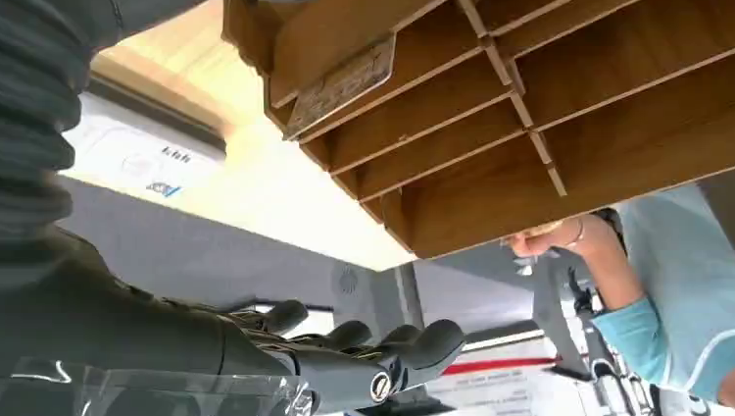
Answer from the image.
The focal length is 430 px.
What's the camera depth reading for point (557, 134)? Approximately 9.7 inches
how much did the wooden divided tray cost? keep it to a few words can't tell from the photo
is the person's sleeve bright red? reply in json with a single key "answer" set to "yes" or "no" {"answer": "no"}
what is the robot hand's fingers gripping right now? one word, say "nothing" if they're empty nothing
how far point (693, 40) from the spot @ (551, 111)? Approximately 2.3 inches
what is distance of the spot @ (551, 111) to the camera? Approximately 7.8 inches
